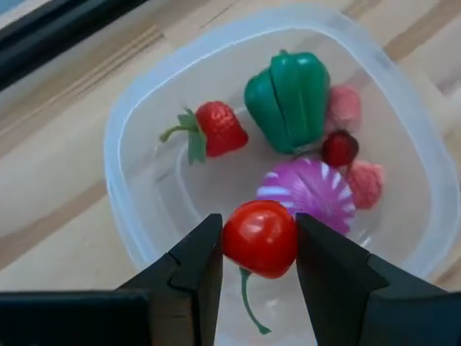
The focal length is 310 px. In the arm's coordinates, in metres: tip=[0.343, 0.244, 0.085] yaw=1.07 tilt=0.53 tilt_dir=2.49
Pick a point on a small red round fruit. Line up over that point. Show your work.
Small red round fruit: pixel (259, 238)
Going straight down, the gripper lands at: (264, 230)
Offset right in the image ≈ -0.004 m
Offset up in the image ≈ -0.002 m
Image right, in the arm's axes = (cos(yaw), sin(yaw)) = (cos(1.07), sin(1.07)) = (0.480, 0.877)
Image up, in the arm's axes = (-sin(yaw), cos(yaw)) = (-0.877, 0.480)
Move = offset right · image right + offset up · image up = -0.004 · (0.480, 0.877) + (-0.002) · (-0.877, 0.480) = (0.000, -0.004) m
Goal = tip + move = (0.343, 0.244) + (0.000, -0.004) = (0.343, 0.240) m
Distance to move = √(0.000² + (-0.004)²) = 0.004 m
Lined up already (within 0.02 m)? 0.004 < 0.02, so yes
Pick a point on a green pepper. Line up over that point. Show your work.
Green pepper: pixel (290, 96)
Going straight down, the gripper lands at: (264, 230)
Offset right in the image ≈ 0.023 m
Offset up in the image ≈ 0.071 m
Image right, in the arm's axes = (cos(yaw), sin(yaw)) = (cos(1.07), sin(1.07)) = (0.480, 0.877)
Image up, in the arm's axes = (-sin(yaw), cos(yaw)) = (-0.877, 0.480)
Move = offset right · image right + offset up · image up = 0.023 · (0.480, 0.877) + 0.071 · (-0.877, 0.480) = (-0.051, 0.054) m
Goal = tip + move = (0.343, 0.244) + (-0.051, 0.054) = (0.292, 0.298) m
Distance to move = √((-0.051)² + 0.054²) = 0.074 m
Lined up already (within 0.02 m)? 0.074 ≥ 0.02, so no
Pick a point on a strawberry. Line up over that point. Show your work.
Strawberry: pixel (216, 130)
Going straight down, the gripper lands at: (264, 230)
Offset right in the image ≈ -0.015 m
Offset up in the image ≈ 0.055 m
Image right, in the arm's axes = (cos(yaw), sin(yaw)) = (cos(1.07), sin(1.07)) = (0.480, 0.877)
Image up, in the arm's axes = (-sin(yaw), cos(yaw)) = (-0.877, 0.480)
Move = offset right · image right + offset up · image up = -0.015 · (0.480, 0.877) + 0.055 · (-0.877, 0.480) = (-0.055, 0.013) m
Goal = tip + move = (0.343, 0.244) + (-0.055, 0.013) = (0.288, 0.257) m
Distance to move = √((-0.055)² + 0.013²) = 0.057 m
Lined up already (within 0.02 m)? 0.057 ≥ 0.02, so no
